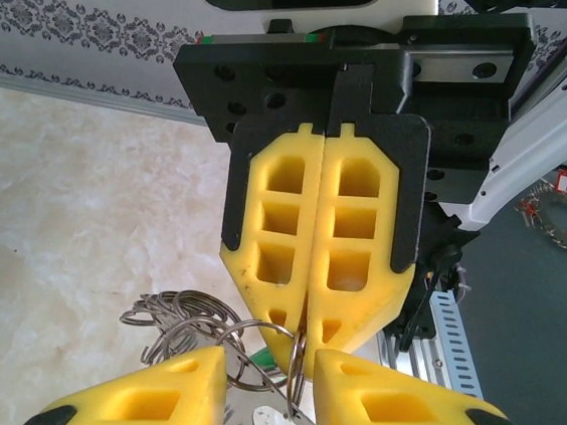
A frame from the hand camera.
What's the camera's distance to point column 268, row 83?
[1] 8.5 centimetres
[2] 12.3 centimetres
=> [2] 12.3 centimetres
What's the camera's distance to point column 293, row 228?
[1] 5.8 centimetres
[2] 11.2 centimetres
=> [2] 11.2 centimetres
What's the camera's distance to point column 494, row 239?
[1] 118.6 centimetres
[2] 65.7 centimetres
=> [2] 65.7 centimetres
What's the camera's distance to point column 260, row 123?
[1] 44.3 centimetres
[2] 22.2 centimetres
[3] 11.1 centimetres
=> [3] 11.1 centimetres
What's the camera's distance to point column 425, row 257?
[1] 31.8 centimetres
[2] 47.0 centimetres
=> [2] 47.0 centimetres
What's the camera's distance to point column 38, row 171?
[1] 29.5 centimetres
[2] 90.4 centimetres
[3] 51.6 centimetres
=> [3] 51.6 centimetres
